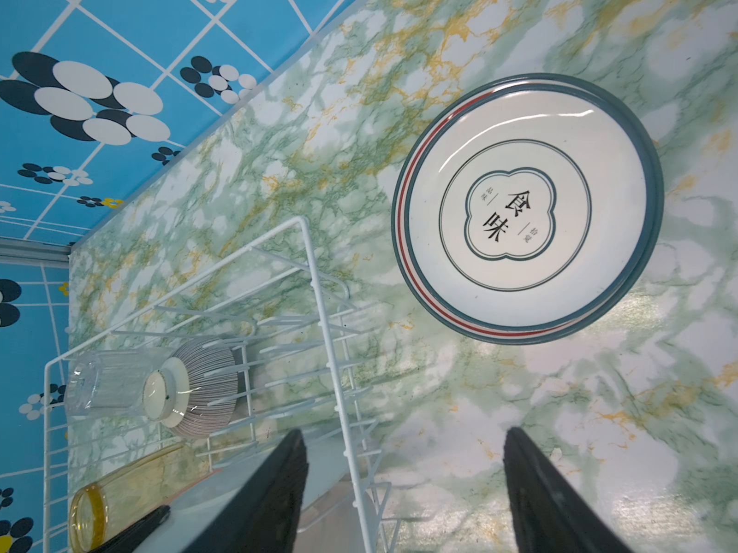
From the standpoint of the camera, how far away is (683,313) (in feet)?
0.61

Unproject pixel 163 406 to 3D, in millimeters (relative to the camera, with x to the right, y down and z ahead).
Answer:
(-213, 128, 356)

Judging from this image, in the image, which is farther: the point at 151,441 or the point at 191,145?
the point at 191,145

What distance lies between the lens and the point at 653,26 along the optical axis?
8.16 inches

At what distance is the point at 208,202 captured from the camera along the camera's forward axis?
0.50 metres

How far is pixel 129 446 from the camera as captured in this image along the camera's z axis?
0.56 metres

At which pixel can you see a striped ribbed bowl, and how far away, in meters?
[209,383], 0.367 meters

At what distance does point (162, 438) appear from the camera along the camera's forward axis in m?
0.51

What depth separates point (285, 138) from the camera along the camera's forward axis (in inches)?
16.51

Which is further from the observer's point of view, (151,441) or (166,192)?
(166,192)

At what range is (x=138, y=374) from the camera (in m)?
0.42

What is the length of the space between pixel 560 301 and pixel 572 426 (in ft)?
0.30

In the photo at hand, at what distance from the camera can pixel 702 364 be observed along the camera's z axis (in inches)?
7.10

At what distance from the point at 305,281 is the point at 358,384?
130 mm

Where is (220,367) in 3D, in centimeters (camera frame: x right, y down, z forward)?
(-16.5, 9.7, 37.6)

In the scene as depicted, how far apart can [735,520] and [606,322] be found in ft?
0.42

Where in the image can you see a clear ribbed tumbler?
(103, 383)

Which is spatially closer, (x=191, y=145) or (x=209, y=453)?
(x=209, y=453)

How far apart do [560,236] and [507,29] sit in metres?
0.20
